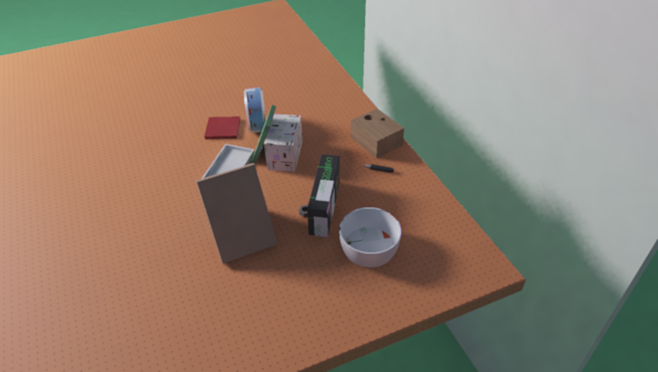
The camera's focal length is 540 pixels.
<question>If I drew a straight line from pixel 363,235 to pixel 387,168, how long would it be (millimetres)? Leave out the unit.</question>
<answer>161</answer>
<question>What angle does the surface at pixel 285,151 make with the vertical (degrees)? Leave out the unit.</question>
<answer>0</answer>
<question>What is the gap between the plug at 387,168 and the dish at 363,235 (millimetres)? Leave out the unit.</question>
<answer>131</answer>
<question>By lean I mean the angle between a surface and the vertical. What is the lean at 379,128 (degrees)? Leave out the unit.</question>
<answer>90</answer>
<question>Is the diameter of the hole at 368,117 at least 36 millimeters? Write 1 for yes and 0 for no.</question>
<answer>0</answer>
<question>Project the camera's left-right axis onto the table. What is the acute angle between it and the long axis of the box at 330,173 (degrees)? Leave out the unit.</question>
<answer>81</answer>
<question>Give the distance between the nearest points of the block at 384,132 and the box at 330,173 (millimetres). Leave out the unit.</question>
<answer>93</answer>
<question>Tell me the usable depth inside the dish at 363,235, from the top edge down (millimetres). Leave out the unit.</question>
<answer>38</answer>
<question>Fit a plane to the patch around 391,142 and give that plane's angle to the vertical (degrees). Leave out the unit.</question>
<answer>0</answer>
